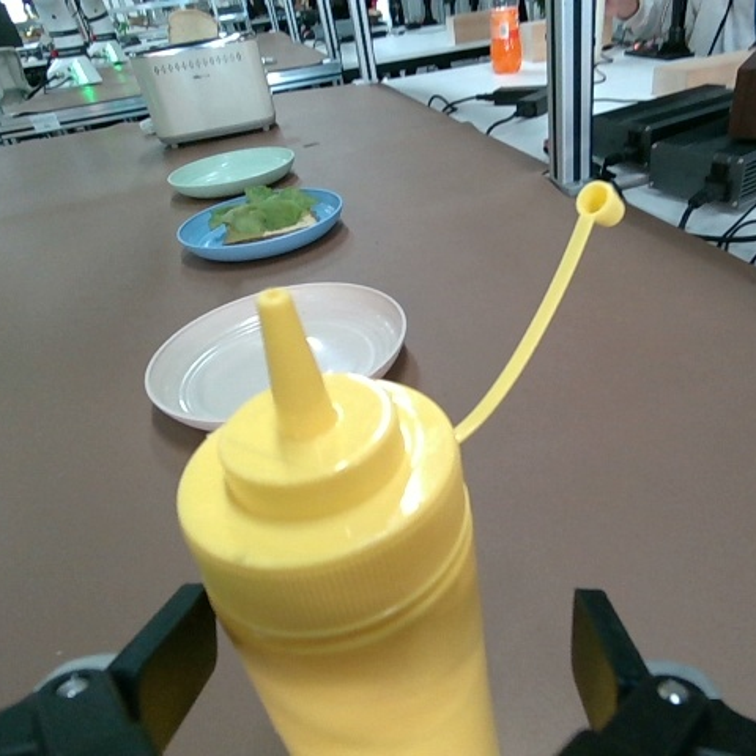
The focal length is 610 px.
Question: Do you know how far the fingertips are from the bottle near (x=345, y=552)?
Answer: 6.5cm.

